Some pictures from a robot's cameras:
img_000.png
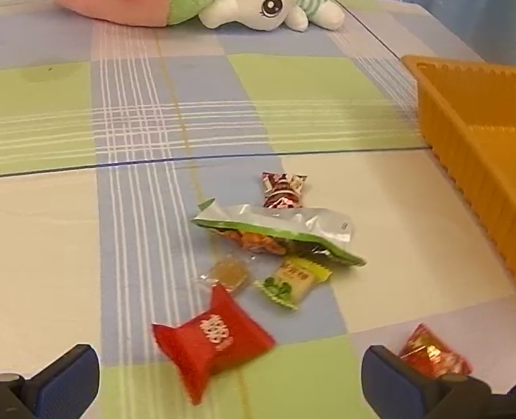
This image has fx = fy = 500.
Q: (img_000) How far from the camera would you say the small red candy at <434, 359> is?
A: 267 millimetres
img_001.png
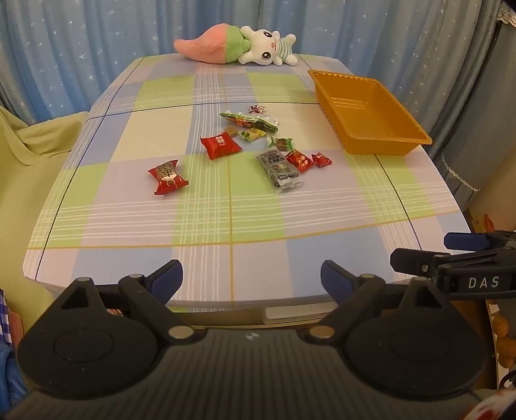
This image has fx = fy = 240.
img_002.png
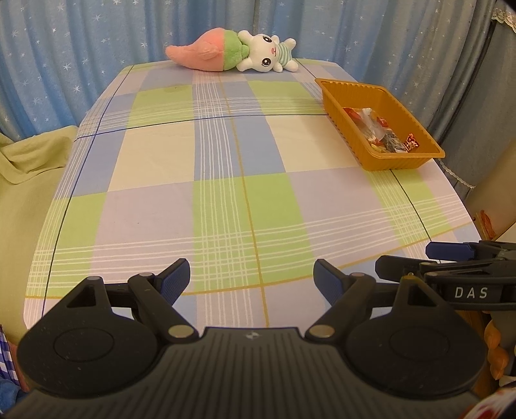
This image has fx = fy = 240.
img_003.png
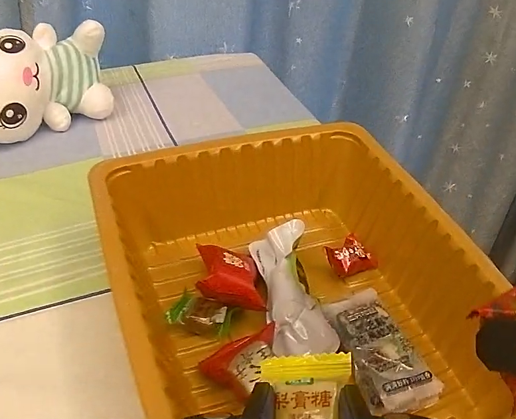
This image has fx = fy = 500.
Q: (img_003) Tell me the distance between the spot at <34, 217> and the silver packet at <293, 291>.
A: 235 millimetres
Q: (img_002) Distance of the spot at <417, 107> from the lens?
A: 1090 millimetres
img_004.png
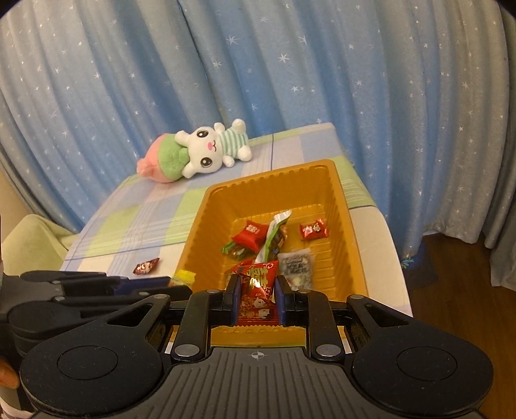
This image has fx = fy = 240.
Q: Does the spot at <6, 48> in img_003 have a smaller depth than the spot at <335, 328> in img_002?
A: no
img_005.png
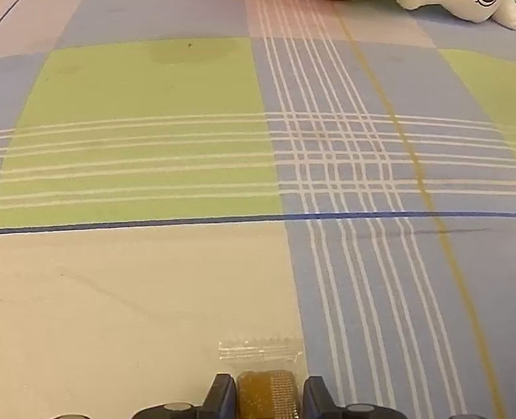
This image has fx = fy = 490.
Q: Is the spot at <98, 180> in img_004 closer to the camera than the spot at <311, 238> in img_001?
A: no
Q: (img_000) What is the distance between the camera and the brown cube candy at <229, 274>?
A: 302 millimetres
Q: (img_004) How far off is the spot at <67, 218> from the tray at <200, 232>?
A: 1370 millimetres
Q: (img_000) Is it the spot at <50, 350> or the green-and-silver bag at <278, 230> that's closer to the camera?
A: the spot at <50, 350>
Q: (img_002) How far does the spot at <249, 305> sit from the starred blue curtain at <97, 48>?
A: 978 millimetres
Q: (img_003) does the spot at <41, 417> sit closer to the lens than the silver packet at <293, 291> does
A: yes
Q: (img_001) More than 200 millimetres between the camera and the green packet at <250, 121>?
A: yes
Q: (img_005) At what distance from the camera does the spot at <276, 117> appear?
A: 277 millimetres
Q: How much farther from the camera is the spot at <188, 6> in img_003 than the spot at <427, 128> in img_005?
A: 406 millimetres
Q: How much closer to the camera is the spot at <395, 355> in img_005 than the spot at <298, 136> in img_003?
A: 198 millimetres
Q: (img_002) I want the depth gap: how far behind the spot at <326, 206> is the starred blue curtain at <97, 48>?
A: 269 millimetres
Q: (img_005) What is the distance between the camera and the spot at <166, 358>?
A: 176 millimetres
